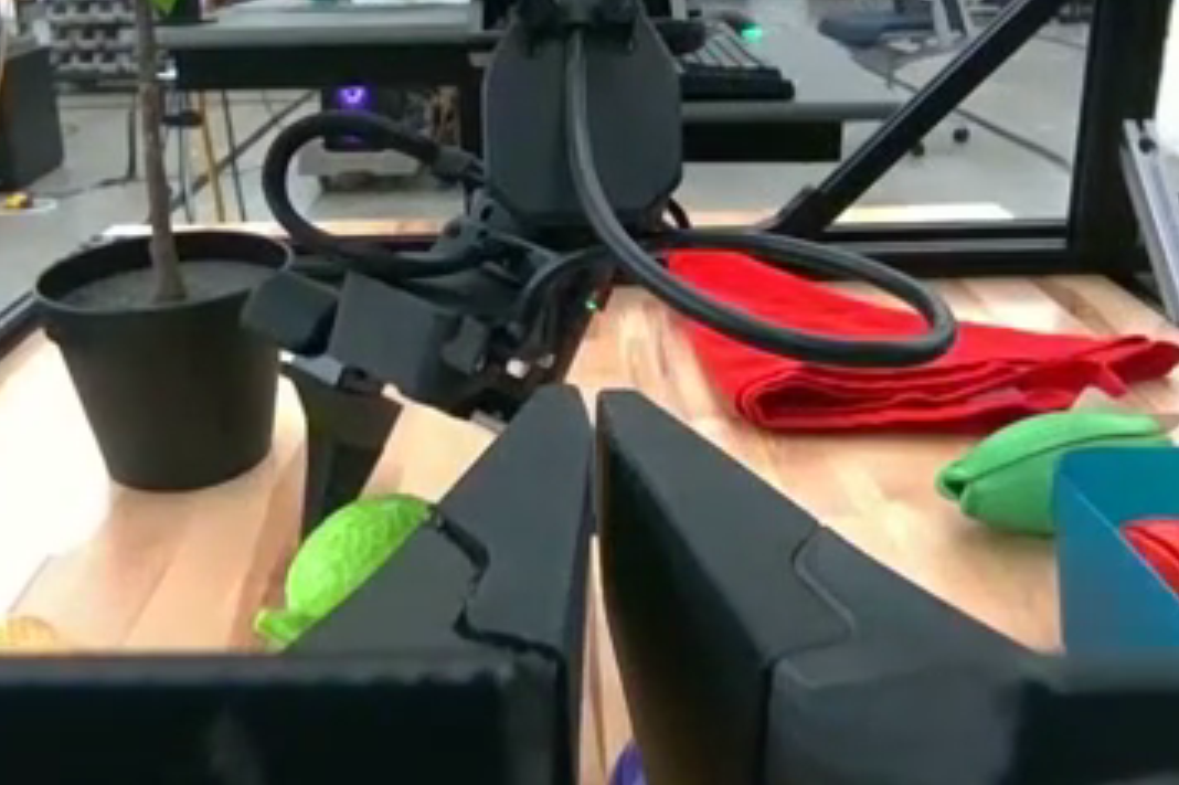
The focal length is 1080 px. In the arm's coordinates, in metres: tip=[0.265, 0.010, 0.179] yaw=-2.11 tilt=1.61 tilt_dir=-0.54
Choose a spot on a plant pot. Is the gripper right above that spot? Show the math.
Plant pot: at (170, 366)
Going straight down, the gripper lands: below the picture
Offset right in the picture ≈ -0.165 m
Offset up in the picture ≈ 0.345 m
Picture right, in the arm's axes = (cos(yaw), sin(yaw)) = (cos(-2.11), sin(-2.11)) = (-0.513, -0.858)
Picture up, in the arm's axes = (-sin(yaw), cos(yaw)) = (0.858, -0.513)
Move = offset right × picture right + offset up × picture up = -0.165 × (-0.513, -0.858) + 0.345 × (0.858, -0.513) = (0.381, -0.035) m
New position = tip + move = (0.265, 0.010) + (0.381, -0.035) = (0.646, -0.025) m
Length of the move = √(0.381² + (-0.035)²) = 0.383 m
Lined up (within 0.02 m)? 0.383 ≥ 0.02, so no
